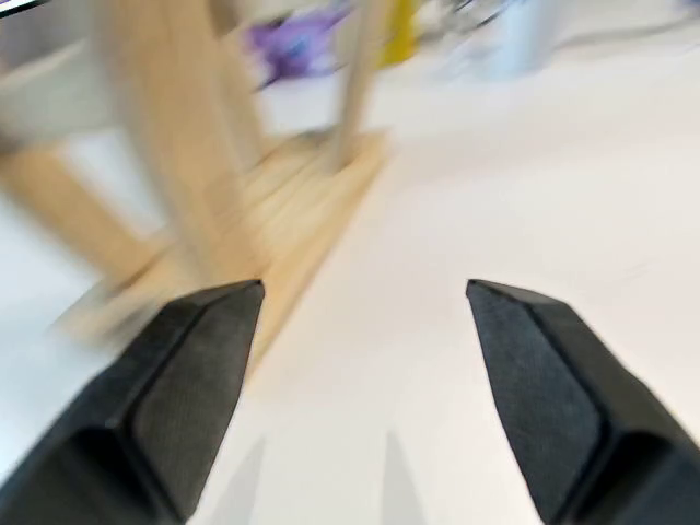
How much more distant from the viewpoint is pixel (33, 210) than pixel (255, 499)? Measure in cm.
3.9 cm.
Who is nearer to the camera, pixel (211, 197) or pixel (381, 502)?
Pixel (381, 502).
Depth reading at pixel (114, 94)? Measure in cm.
11.3 cm.
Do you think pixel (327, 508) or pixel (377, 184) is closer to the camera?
Pixel (327, 508).
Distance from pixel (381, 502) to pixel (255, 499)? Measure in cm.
5.6 cm.
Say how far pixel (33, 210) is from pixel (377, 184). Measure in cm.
23.9 cm.
